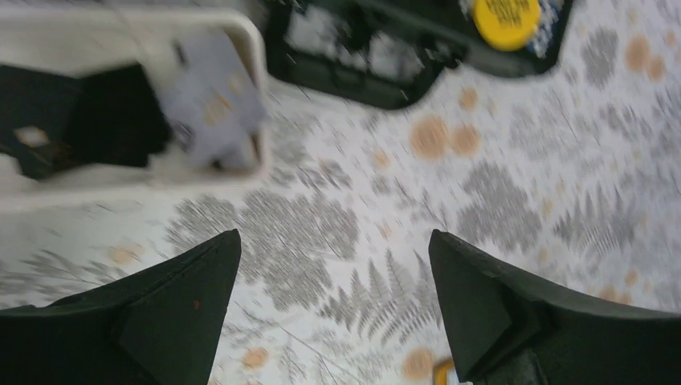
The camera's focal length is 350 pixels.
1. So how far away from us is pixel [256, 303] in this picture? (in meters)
0.290 meters
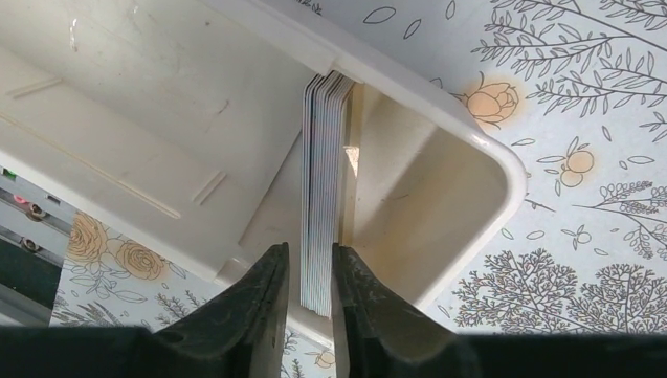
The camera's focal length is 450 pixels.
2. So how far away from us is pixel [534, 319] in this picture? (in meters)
0.222 meters
